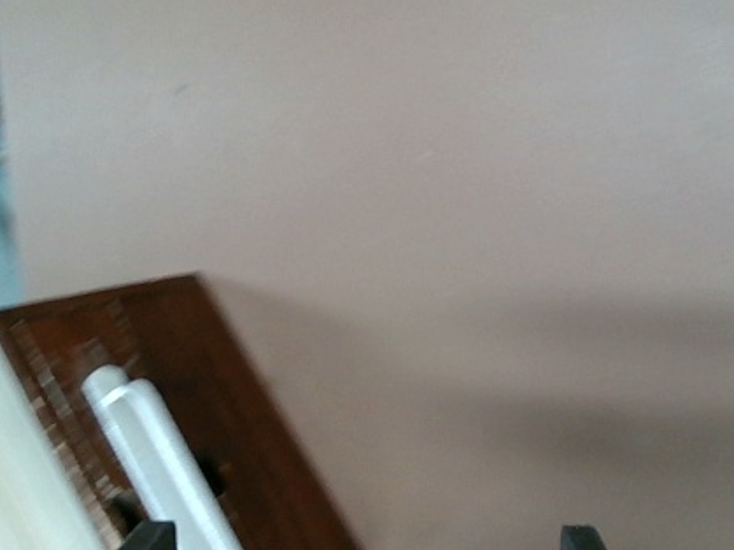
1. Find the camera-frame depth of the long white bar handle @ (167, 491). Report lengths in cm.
49.1
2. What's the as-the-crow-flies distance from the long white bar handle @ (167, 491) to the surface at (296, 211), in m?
0.252
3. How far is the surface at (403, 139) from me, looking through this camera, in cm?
54.5
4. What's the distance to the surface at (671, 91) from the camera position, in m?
0.447
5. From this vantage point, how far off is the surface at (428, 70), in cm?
52.6
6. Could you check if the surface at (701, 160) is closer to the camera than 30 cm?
no
